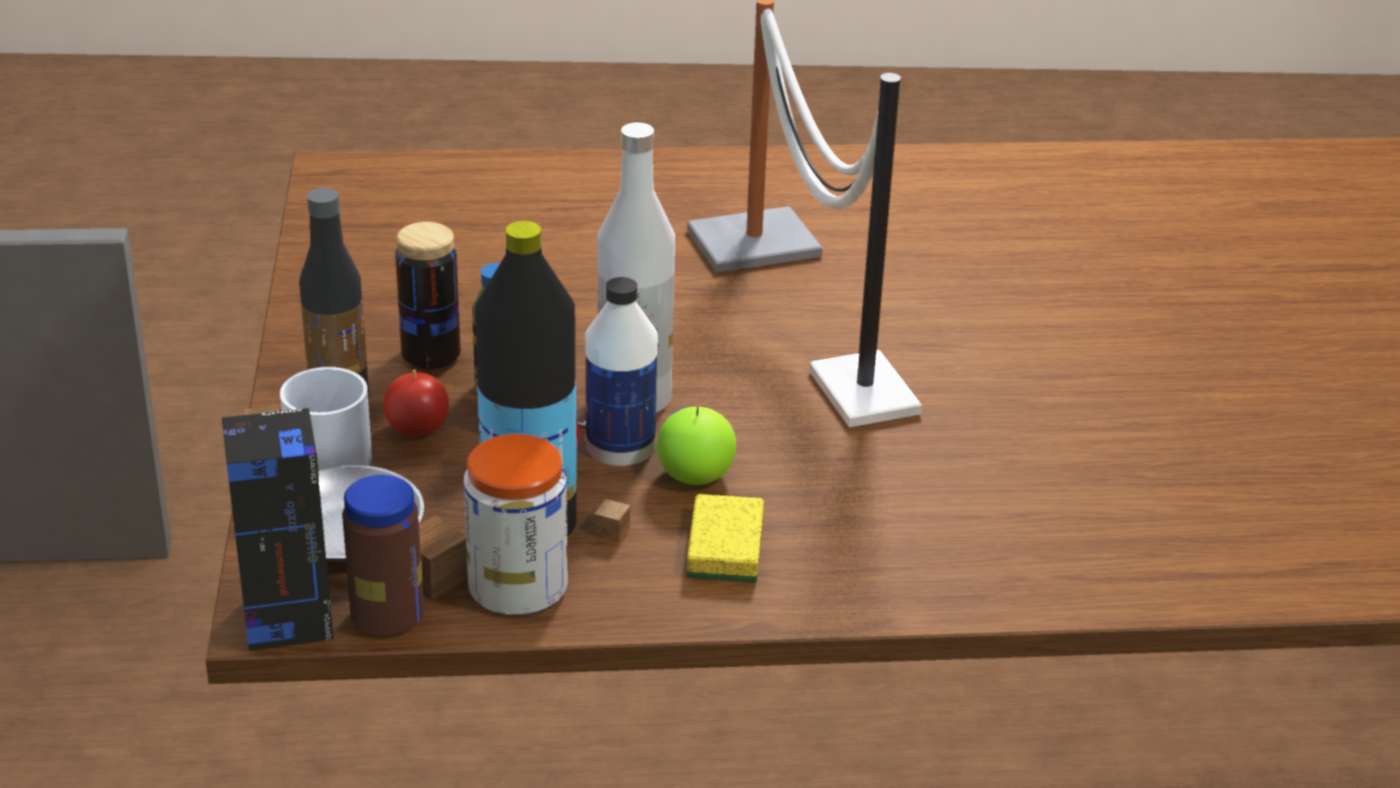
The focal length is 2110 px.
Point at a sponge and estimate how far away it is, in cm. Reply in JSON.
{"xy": [725, 538], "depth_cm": 192.2}
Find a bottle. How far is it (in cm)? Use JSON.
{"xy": [528, 353], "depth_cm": 182.5}
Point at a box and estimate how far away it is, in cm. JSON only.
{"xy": [278, 527], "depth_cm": 174.9}
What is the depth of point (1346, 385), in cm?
221.0
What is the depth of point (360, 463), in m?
2.027
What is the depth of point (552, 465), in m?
1.809
